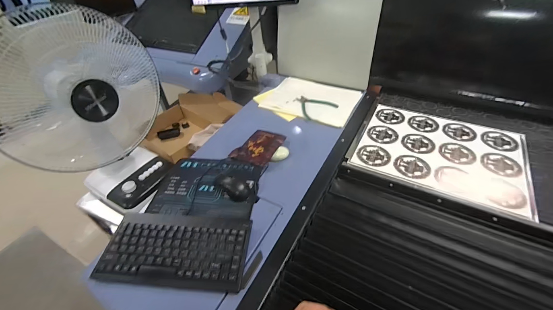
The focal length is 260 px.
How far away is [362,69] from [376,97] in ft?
0.384

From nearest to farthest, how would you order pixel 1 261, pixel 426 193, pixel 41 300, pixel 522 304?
1. pixel 522 304
2. pixel 426 193
3. pixel 41 300
4. pixel 1 261

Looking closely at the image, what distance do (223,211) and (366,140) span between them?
0.463 meters

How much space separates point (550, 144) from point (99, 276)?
1.148m

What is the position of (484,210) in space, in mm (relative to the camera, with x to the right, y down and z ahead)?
(469, 125, 591)

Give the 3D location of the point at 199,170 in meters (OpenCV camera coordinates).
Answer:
(-0.213, 0.043, 0.726)

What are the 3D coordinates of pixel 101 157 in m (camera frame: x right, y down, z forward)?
(-0.601, 0.009, 0.902)

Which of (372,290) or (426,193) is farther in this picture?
(426,193)

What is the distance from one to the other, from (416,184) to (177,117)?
3.875ft

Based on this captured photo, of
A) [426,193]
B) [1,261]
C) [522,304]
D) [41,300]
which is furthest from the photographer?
[1,261]

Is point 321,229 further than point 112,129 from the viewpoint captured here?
No

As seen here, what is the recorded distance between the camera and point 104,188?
1020 millimetres

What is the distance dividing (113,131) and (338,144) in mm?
770

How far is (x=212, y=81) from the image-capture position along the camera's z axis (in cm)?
156.8

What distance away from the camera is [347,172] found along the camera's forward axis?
0.704m

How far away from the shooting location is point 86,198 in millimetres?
1077

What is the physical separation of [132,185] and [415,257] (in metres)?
0.950

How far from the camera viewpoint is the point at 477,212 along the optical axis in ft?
1.940

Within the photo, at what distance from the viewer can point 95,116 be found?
30.92 inches

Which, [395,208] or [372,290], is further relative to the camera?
[395,208]

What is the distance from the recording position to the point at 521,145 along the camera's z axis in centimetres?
72.9

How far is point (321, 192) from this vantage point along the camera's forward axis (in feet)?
2.145

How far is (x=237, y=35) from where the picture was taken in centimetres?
171.7
